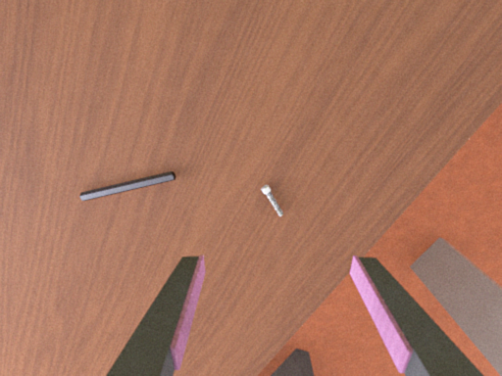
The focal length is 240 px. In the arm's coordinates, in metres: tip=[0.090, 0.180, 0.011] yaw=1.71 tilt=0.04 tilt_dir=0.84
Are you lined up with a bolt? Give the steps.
Bolt: at (268, 191)
Going straight down, the gripper lands at: (264, 178)
Error right in the picture ≈ 0.002 m
Error up in the picture ≈ -0.007 m
Picture right, in the arm's axes = (cos(yaw), sin(yaw)) = (cos(1.71), sin(1.71)) = (-0.139, 0.990)
Picture up, in the arm's axes = (-sin(yaw), cos(yaw)) = (-0.990, -0.139)
Move = error right · picture right + error up · picture up = 0.002 · (-0.139, 0.990) + (-0.007) · (-0.990, -0.139) = (0.007, 0.003) m
Goal = tip + move = (0.090, 0.180) + (0.007, 0.003) = (0.097, 0.183) m
Length of the move = √(0.007² + 0.003²) = 0.008 m
Lined up (within 0.02 m)? 0.008 < 0.02, so yes
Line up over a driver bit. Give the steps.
Driver bit: at (127, 186)
Going straight down, the gripper lands at: (264, 178)
Error right in the picture ≈ -0.099 m
Error up in the picture ≈ -0.002 m
Picture right, in the arm's axes = (cos(yaw), sin(yaw)) = (cos(1.71), sin(1.71)) = (-0.139, 0.990)
Picture up, in the arm's axes = (-sin(yaw), cos(yaw)) = (-0.990, -0.139)
Move = error right · picture right + error up · picture up = -0.099 · (-0.139, 0.990) + (-0.002) · (-0.990, -0.139) = (0.016, -0.098) m
Goal = tip + move = (0.090, 0.180) + (0.016, -0.098) = (0.106, 0.082) m
Length of the move = √(0.016² + (-0.098)²) = 0.099 m
Lined up before the move (within 0.02 m)? 0.099 ≥ 0.02, so no
